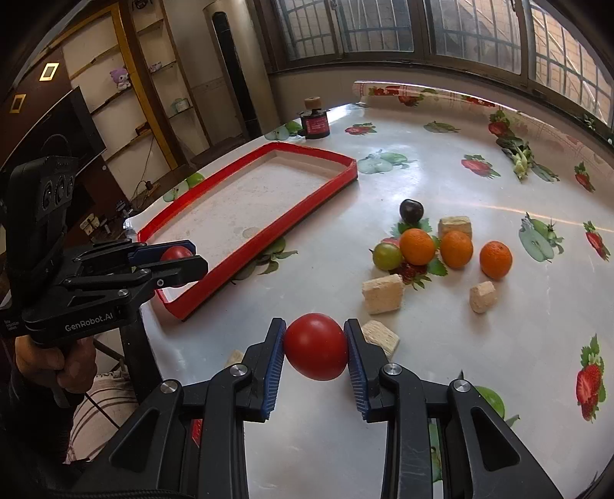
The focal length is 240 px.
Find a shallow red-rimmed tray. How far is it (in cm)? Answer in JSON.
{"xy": [265, 191], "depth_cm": 34.2}
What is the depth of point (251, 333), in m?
0.200
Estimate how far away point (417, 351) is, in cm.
16.3
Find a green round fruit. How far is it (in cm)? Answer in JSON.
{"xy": [387, 255], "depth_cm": 20.4}
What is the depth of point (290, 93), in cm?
168.1
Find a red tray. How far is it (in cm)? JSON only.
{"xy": [182, 305], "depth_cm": 20.4}
